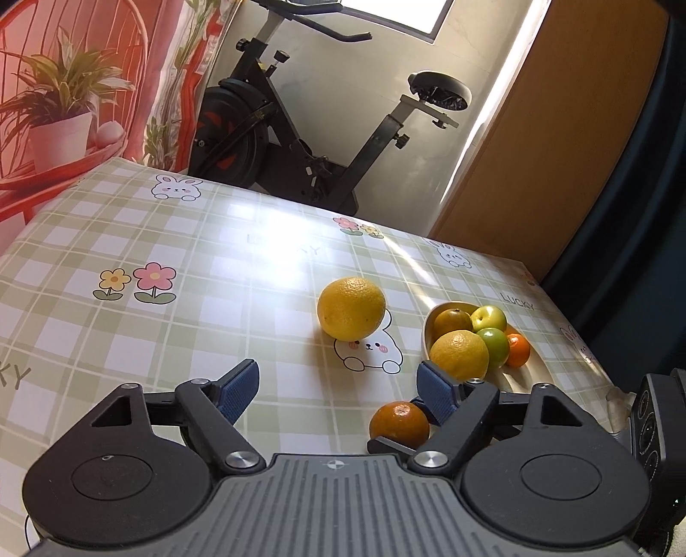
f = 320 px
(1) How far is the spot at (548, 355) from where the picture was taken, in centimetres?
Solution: 38.8
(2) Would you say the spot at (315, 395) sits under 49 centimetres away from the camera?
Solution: Yes
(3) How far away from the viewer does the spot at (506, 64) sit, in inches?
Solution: 27.3
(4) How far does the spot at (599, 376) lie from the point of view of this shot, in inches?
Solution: 15.9
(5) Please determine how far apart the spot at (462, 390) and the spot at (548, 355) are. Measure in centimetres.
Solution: 39.8
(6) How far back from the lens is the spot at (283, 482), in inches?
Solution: 2.1
